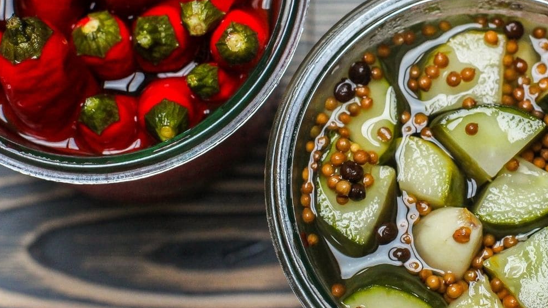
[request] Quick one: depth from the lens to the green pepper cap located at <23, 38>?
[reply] approximately 256 mm
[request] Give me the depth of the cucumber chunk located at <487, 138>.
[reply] approximately 276 mm
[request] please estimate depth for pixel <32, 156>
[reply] approximately 269 mm
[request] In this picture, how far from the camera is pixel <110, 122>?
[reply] approximately 270 mm
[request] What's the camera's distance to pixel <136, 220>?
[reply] approximately 329 mm
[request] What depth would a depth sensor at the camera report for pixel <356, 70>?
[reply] approximately 286 mm
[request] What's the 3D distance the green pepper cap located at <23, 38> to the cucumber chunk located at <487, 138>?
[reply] approximately 117 mm
